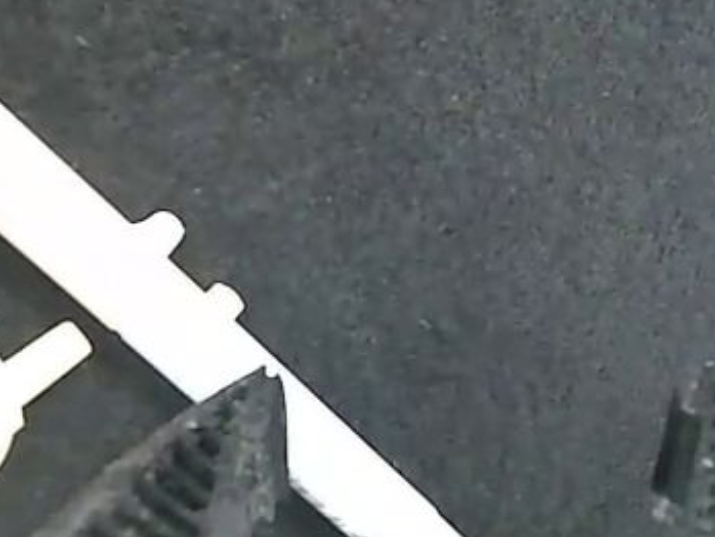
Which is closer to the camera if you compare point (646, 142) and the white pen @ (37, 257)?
Of point (646, 142) and the white pen @ (37, 257), the one in front from the camera's view is the white pen @ (37, 257).
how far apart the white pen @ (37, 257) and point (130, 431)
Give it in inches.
The estimated distance from point (130, 431) to the white pen @ (37, 257) is 1.2 inches.
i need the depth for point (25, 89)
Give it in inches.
From where the picture was taken, point (25, 89) is about 5.4 inches away.
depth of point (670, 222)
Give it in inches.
By my estimate, point (670, 222) is 7.3 inches from the camera.
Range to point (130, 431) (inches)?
The range from the camera to point (130, 431) is 5.7 inches.
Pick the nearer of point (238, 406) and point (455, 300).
Between point (238, 406) and point (455, 300), the lens is nearest to point (238, 406).
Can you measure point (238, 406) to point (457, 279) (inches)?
The vector from point (238, 406) to point (457, 279) has a length of 2.3 inches.
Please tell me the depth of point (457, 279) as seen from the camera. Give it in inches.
Point (457, 279) lies at roughly 6.6 inches from the camera.
